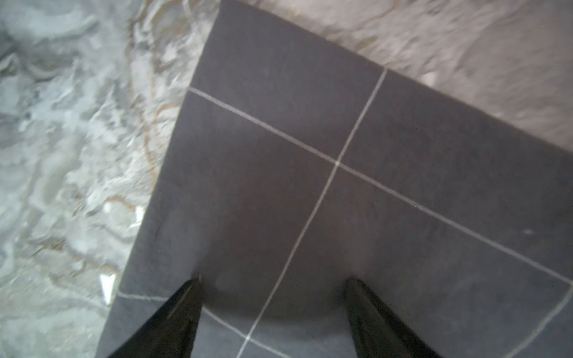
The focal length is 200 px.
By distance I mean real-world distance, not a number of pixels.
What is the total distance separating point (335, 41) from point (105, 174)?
5.30 inches

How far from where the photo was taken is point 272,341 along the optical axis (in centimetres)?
11.0

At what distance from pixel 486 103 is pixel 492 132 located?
1.2cm

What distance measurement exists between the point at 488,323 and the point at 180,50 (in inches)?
7.61

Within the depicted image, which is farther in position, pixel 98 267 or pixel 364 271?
pixel 98 267

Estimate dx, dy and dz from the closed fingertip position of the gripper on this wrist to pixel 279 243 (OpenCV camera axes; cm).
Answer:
(0.0, -1.9, 0.7)

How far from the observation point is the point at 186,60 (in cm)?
9.8

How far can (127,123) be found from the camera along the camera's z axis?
0.346 ft

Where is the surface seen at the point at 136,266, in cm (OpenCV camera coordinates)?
(-8.1, 4.7, 11.4)

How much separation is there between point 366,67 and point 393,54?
0.040 feet

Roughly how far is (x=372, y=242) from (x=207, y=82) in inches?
4.25

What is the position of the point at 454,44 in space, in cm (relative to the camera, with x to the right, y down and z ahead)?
(7.4, -5.2, 8.4)

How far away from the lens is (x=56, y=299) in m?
0.127

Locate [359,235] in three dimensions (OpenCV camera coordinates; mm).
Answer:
(39, 26, 97)

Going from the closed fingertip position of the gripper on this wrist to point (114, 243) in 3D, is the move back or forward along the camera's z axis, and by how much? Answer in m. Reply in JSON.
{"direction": "forward", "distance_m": 0.021}

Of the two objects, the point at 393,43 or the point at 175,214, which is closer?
the point at 393,43

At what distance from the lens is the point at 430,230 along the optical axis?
0.310 ft

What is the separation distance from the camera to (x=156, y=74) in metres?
0.100

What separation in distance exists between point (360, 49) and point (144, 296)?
16.4cm

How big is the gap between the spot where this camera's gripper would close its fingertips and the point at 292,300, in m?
0.016

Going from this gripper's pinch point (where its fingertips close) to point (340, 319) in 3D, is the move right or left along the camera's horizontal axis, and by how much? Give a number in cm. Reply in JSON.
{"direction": "right", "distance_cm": 3.1}

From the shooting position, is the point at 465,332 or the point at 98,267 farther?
the point at 98,267

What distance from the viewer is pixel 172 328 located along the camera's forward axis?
75 millimetres

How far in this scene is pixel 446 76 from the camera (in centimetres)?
8.6

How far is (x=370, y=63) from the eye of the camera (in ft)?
0.290
